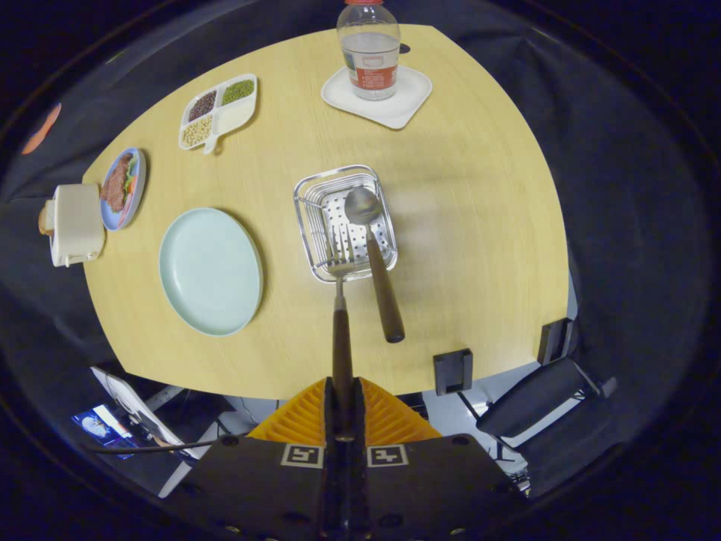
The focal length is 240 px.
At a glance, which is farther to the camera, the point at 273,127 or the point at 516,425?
the point at 516,425

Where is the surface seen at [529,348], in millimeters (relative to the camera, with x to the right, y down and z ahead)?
(271, 140, 296)

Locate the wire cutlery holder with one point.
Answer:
(345, 223)

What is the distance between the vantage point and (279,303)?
31.8cm

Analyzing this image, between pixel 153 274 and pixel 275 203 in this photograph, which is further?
pixel 153 274

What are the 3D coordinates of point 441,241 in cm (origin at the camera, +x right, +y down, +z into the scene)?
(9.9, -4.1, 28.3)

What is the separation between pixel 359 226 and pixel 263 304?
0.18m

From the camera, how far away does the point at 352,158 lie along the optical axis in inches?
10.90

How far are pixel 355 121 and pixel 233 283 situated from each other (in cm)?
31.3

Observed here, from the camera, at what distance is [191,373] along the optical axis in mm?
371

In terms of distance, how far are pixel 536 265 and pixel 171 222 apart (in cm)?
58.3

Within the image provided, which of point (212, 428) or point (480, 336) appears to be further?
point (212, 428)

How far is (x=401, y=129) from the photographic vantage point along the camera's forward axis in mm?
264

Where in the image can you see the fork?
(341,330)

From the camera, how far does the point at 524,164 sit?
0.25 metres

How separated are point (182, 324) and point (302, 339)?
0.25 m

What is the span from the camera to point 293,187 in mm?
291

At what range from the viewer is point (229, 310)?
0.32m

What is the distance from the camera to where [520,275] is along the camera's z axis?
0.912 feet
